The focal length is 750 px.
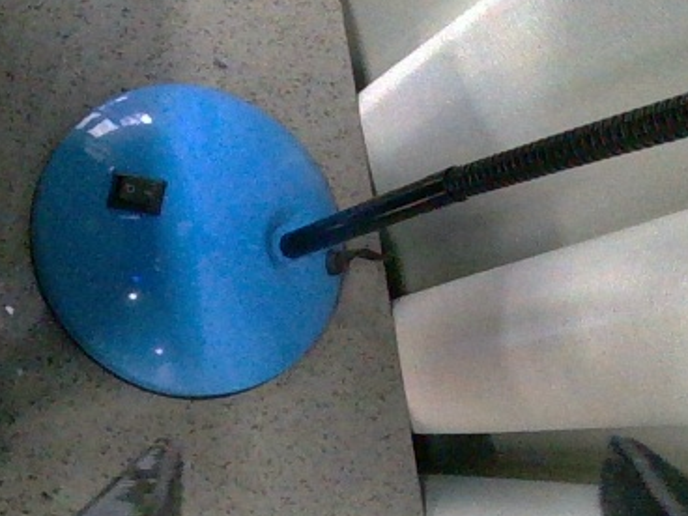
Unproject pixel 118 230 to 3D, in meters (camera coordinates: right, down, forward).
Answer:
(-0.091, -0.011, 0.299)

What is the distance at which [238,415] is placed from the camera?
0.33m

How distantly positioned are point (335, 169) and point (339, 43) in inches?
2.89

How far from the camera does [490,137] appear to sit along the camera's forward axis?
1.124 ft

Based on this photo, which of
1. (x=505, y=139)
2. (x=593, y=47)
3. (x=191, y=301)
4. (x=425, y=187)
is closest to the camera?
(x=425, y=187)

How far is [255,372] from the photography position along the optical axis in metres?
0.33

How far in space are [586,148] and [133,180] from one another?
0.576 feet

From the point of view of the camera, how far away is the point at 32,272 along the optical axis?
297 mm

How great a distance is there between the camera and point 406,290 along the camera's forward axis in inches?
15.98

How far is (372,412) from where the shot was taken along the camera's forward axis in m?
0.37

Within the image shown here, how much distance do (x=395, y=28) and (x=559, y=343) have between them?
0.23 m

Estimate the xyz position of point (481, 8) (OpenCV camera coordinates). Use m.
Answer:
(0.057, -0.103, 0.314)

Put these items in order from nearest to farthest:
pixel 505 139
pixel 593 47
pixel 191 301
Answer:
pixel 593 47, pixel 191 301, pixel 505 139

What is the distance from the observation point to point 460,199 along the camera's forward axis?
233 mm

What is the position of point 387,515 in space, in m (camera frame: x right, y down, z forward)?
(0.021, 0.126, 0.358)

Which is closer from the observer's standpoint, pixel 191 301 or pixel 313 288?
pixel 191 301

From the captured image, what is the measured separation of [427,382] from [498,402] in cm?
4.8

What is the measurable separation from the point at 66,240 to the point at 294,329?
0.10 m

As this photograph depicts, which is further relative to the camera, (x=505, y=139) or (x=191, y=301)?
(x=505, y=139)

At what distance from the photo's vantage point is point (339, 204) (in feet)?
1.26

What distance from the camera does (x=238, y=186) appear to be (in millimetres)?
328

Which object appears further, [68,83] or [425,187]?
[68,83]

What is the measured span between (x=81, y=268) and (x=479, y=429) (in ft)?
0.63
